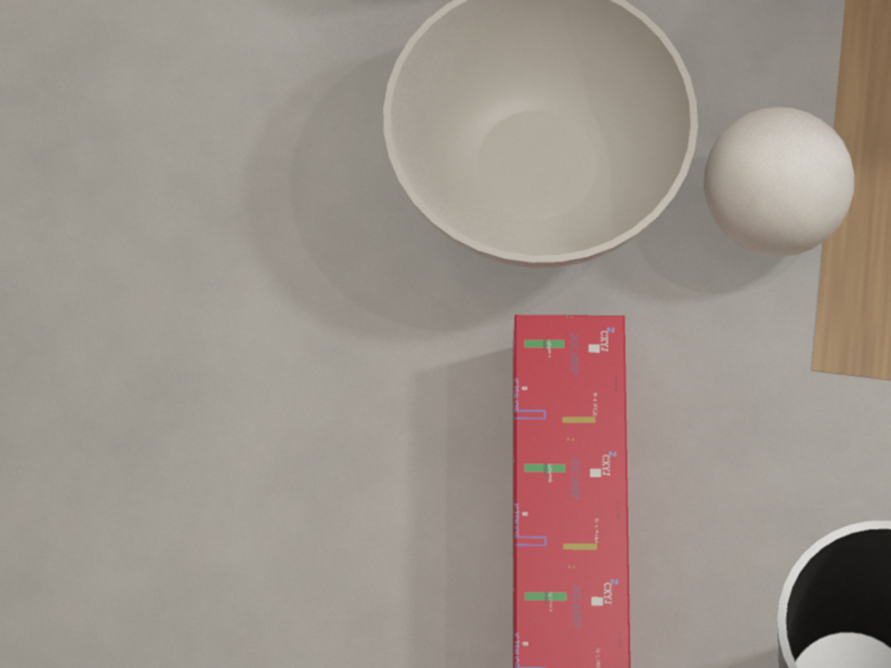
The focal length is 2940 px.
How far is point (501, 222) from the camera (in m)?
1.256
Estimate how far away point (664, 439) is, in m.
1.226
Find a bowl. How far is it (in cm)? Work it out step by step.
Pixel: (540, 126)
Opposite edges: (384, 134), (696, 134)
Span in pixels = 696 - 384 = 312 px
Physical span ≈ 12.9 cm
Distance = focal length × physical span / span in pixels = 2940 × 12.9 / 312 = 121.6 cm
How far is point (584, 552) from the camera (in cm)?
116.9
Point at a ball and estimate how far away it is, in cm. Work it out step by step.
Pixel: (779, 181)
Opposite edges: (726, 235), (831, 129)
Span in pixels = √((831 - 726)² + (235 - 129)²) = 149 px
Physical span ≈ 6.2 cm
Distance = focal length × physical span / span in pixels = 2940 × 6.2 / 149 = 122.3 cm
